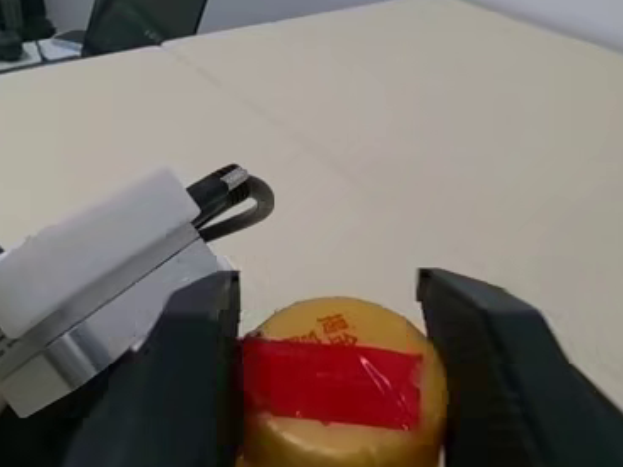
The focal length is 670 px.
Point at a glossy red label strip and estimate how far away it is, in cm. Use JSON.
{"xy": [295, 379], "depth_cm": 8.4}
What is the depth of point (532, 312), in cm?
7.9
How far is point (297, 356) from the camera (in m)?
0.086
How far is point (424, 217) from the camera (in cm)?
42.1
